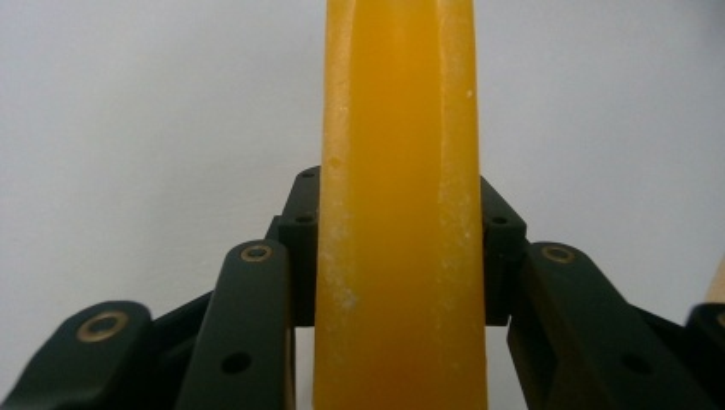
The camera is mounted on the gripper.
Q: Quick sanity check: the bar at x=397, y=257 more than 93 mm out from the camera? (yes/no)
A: No.
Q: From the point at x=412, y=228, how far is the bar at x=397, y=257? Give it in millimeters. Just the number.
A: 7
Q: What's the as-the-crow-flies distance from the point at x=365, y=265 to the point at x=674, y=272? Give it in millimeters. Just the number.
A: 170
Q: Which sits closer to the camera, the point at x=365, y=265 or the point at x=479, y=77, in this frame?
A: point at x=365, y=265
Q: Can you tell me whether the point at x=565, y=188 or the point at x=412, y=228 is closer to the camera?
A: point at x=412, y=228
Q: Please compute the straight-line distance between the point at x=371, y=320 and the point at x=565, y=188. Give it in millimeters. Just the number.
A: 141
